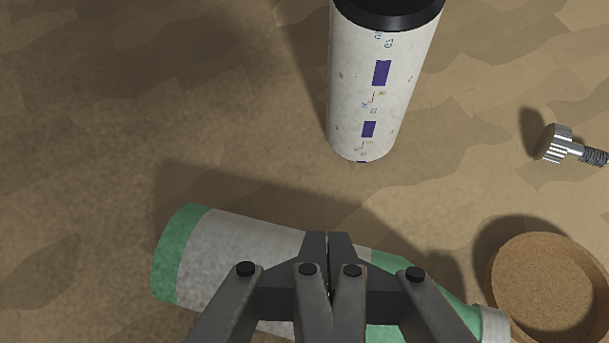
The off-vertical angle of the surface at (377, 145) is 0°.
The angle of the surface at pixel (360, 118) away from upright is 0°.
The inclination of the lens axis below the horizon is 65°.
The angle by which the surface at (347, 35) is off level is 90°.
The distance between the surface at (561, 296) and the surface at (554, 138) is 10 cm.
